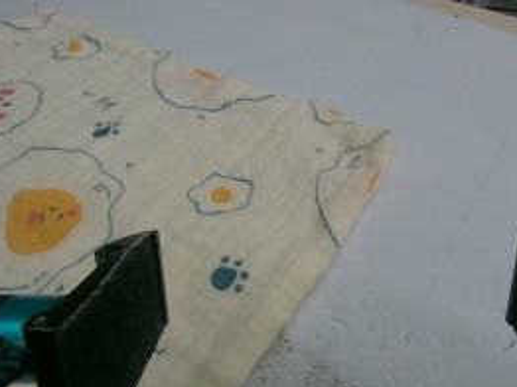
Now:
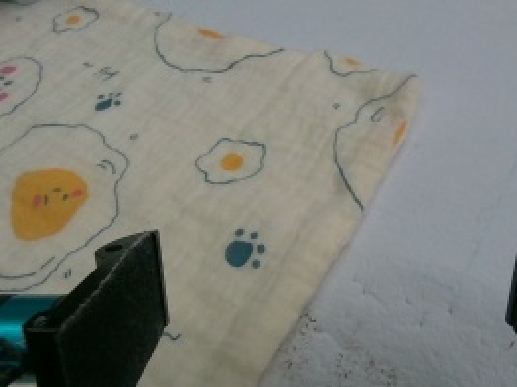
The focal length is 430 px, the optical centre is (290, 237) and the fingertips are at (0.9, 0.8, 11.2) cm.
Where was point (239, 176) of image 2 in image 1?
[228, 209]
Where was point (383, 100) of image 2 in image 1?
[361, 150]
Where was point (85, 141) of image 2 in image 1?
[82, 165]
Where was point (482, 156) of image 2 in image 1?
[442, 205]
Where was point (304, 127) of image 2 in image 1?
[289, 168]
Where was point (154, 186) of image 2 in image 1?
[147, 212]
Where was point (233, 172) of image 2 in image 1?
[222, 205]
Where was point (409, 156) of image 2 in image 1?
[380, 202]
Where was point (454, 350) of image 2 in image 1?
[409, 372]
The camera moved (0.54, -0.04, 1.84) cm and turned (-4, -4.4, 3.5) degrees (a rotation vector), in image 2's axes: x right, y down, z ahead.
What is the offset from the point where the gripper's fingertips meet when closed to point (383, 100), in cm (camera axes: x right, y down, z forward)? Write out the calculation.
Match in image 1: (361, 150)
Lens distortion: small, but the point shifts too little to triangulate reliably
Estimated depth: about 19.5 cm
Right of the camera = (x - centre x) * depth / focal length = (383 - 290) * 19.5 / 430 = 4.2 cm
Down from the camera = (y - centre y) * depth / focal length = (100 - 237) * 19.5 / 430 = -6.2 cm
From the fingertips = (right, down, depth) - fingertips = (4.2, -6.2, 19.5) - (0.9, 0.8, 11.2) = (3.3, -7.0, 8.3) cm
Would closing now pinch that exact spot? no
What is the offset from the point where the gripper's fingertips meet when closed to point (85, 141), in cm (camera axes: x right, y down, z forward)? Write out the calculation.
Match in image 1: (82, 165)
Lens distortion: small
Without the rotation = (82, 165) rotated by (4, 4.4, -3.5) degrees = (114, 148)
Parallax in x = 114 - 85 = 29 px
Pixels from centre = 114 - 290 = -176 px
Depth = (focal length * move right - pixels from centre * move ahead) / parallax = (430 * 0.54 - (-176) * 1.84) / 29 = (232.2 - (-323.84)) / 29 = 556.04 / 29 = 19.2 cm
Right of the camera = (x - centre x) * depth / focal length = (85 - 290) * 19.2 / 430 = -9.2 cm
Down from the camera = (y - centre y) * depth / focal length = (141 - 237) * 19.2 / 430 = -4.3 cm
From the fingertips = (right, down, depth) - fingertips = (-9.2, -4.3, 19.2) - (0.9, 0.8, 11.2) = (-10.1, -5.1, 8.0) cm
Would closing now pinch that exact spot? no
